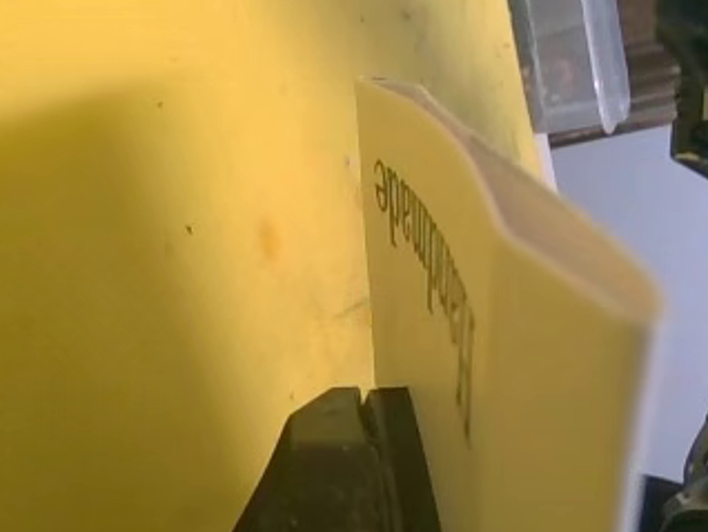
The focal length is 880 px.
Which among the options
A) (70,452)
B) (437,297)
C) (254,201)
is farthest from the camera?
(254,201)

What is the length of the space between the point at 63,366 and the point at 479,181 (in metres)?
0.051

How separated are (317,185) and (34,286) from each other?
0.081 m

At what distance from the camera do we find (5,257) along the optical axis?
0.283ft

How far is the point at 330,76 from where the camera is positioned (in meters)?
0.181

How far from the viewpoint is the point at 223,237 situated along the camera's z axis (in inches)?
5.01

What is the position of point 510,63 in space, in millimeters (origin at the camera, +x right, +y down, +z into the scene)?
(75, -96, 436)

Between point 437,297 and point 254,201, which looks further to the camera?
point 254,201

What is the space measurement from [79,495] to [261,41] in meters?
0.089

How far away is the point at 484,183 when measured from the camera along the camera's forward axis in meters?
0.062

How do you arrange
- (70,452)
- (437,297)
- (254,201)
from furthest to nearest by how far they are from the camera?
1. (254,201)
2. (70,452)
3. (437,297)

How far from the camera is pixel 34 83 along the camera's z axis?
0.094 m

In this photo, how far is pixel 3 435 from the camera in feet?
0.268

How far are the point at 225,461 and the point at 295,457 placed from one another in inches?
1.61

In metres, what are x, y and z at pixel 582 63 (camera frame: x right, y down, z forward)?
(0.109, -0.096, 0.438)

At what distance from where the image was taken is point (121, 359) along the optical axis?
3.92 inches

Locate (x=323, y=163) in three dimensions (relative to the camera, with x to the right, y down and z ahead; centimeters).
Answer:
(-0.6, -1.9, 16.9)

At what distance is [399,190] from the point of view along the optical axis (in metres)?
0.088

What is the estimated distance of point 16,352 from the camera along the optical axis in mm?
85

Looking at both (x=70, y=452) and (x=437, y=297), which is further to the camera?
(x=70, y=452)

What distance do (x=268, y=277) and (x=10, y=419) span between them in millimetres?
61

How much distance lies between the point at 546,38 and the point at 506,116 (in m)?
0.062

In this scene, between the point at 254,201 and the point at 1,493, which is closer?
the point at 1,493
